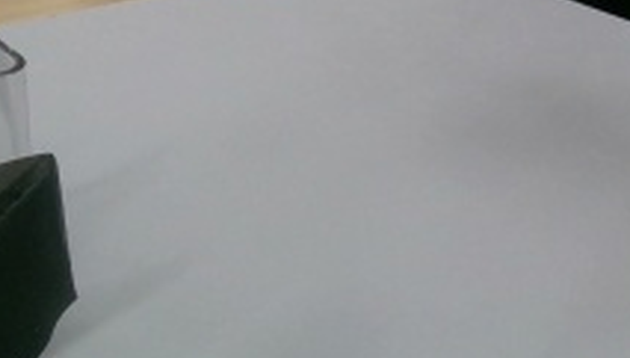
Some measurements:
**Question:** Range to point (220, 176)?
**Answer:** ~10.9 inches

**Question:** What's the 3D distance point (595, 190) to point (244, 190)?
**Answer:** ~6.9 inches

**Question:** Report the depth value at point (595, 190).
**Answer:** ~12.5 inches

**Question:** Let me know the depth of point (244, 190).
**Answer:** ~10.6 inches

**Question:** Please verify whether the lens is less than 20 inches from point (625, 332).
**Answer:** yep

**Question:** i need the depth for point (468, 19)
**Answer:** ~19.4 inches

